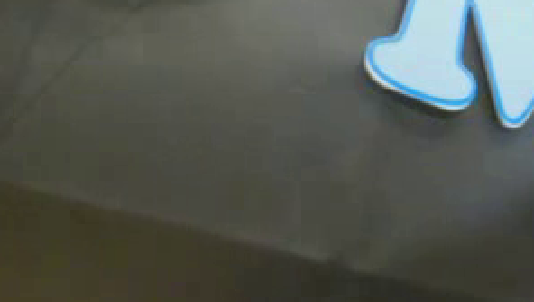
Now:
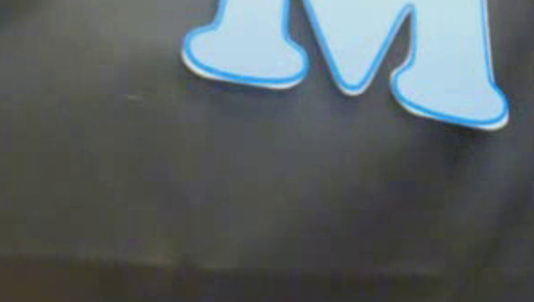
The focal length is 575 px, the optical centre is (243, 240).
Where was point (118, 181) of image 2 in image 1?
[284, 172]
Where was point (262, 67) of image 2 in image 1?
[434, 86]
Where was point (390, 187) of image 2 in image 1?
[528, 221]
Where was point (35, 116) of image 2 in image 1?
[214, 95]
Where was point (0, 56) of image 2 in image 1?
[189, 31]
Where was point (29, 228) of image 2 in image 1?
[189, 203]
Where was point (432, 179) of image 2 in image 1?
out of view
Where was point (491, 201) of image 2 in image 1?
out of view
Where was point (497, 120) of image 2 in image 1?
out of view
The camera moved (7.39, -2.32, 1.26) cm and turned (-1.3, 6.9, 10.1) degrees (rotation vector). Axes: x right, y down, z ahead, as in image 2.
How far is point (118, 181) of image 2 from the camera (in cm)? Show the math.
In image 1: (284, 172)
Lens distortion: too large to triangulate
Estimated depth ≈ 50.7 cm
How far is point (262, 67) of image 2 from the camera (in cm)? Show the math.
In image 1: (434, 86)
Lens distortion: too large to triangulate
Estimated depth ≈ 54.4 cm
